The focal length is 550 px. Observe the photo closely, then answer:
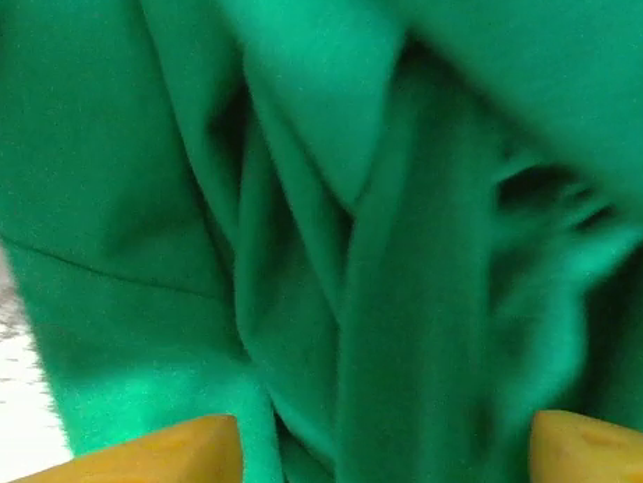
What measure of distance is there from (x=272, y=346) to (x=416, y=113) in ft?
0.17

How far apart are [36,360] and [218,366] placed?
0.189 feet

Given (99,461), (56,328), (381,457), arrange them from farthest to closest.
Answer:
(56,328), (381,457), (99,461)

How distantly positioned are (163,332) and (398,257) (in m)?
0.05

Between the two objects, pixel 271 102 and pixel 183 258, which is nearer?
pixel 271 102

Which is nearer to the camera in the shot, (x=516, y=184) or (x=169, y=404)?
(x=516, y=184)

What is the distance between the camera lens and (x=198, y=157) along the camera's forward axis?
0.11 metres

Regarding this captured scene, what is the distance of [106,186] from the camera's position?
11.2cm

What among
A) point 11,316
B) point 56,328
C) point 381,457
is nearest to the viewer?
point 381,457

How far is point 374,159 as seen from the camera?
0.09m

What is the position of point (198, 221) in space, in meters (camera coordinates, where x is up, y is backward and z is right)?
(0.004, -0.118, -0.026)

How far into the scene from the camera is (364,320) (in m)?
0.10

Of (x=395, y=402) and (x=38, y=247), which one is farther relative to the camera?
(x=38, y=247)

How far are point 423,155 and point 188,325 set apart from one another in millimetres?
61

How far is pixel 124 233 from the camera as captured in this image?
11.5cm

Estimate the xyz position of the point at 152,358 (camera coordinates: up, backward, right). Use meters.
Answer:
(-0.024, -0.117, -0.035)

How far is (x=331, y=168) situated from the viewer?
0.09 m

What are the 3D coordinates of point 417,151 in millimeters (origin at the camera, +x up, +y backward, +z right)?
(15, -90, 16)

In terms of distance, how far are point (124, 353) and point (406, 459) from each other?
0.06 m

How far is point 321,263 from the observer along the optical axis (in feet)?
0.32

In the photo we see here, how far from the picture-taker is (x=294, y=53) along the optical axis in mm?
87

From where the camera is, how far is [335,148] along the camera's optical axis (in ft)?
0.30
